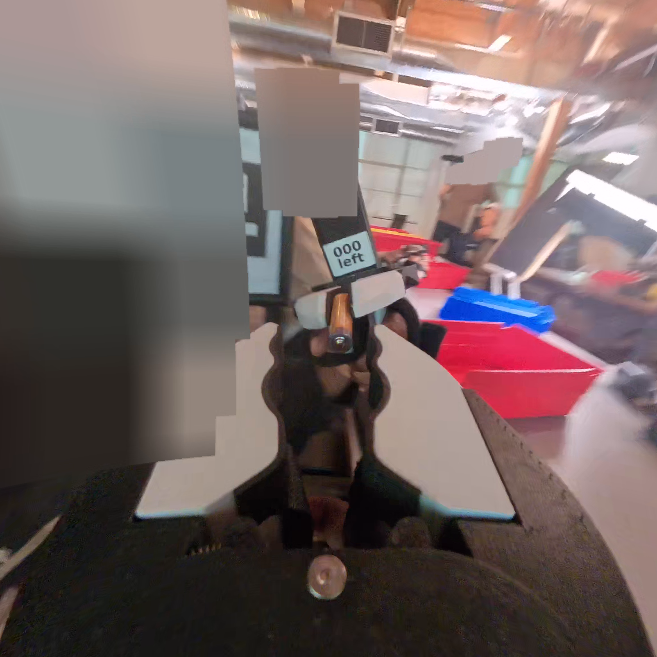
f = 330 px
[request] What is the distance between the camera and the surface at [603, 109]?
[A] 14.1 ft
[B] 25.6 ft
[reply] A
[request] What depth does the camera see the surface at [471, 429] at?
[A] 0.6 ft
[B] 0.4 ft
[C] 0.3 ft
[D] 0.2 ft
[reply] C
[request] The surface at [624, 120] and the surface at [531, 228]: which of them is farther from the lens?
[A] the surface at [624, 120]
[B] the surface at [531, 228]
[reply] A
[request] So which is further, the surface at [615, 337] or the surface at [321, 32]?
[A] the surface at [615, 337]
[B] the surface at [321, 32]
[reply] B
